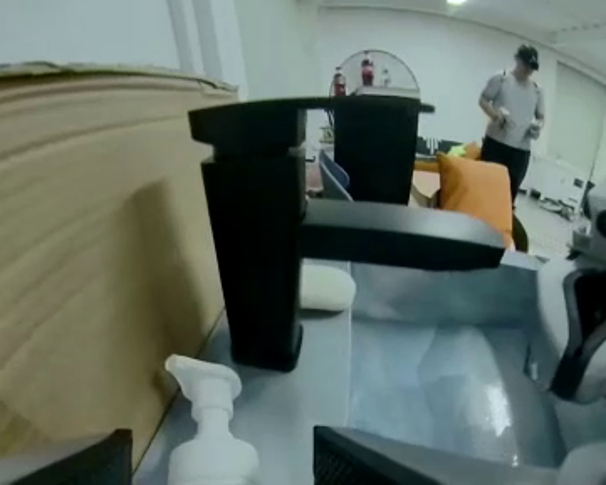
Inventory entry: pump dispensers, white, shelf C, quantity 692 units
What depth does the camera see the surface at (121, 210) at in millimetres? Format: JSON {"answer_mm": 102}
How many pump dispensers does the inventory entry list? 692 units
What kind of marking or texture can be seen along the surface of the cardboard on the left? The cardboard has creases and faint ridged lines running across it.
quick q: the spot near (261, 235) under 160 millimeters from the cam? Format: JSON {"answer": true}
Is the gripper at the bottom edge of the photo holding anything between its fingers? No, the gripper's fingers are open and not holding anything.
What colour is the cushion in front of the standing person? The cushion is orange.
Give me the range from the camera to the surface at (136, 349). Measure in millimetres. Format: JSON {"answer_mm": 105}
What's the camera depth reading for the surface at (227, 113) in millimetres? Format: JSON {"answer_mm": 100}
